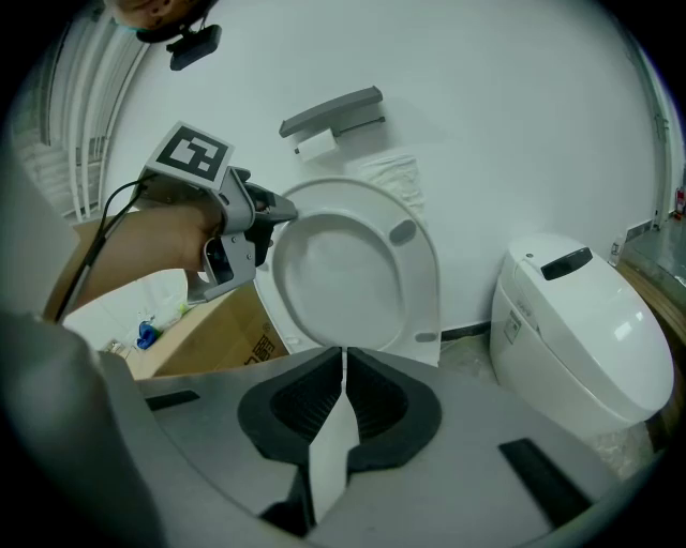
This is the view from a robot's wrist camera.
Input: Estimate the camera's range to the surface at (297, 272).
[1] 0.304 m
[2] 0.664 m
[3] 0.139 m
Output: [1] 0.304 m
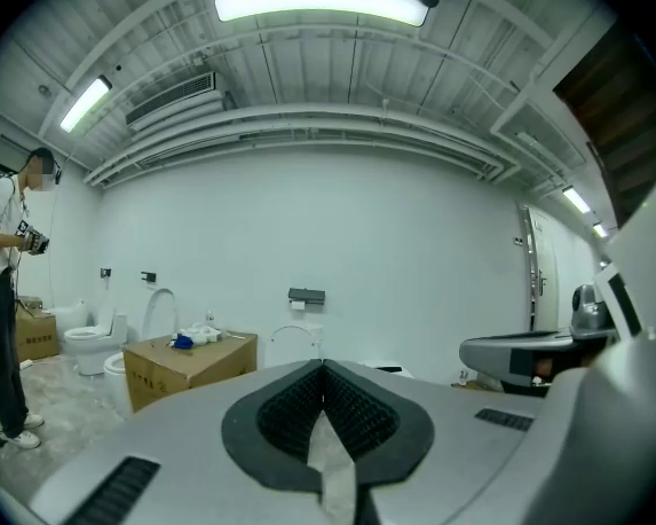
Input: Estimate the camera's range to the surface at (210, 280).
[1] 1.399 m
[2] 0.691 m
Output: [1] 1.399 m
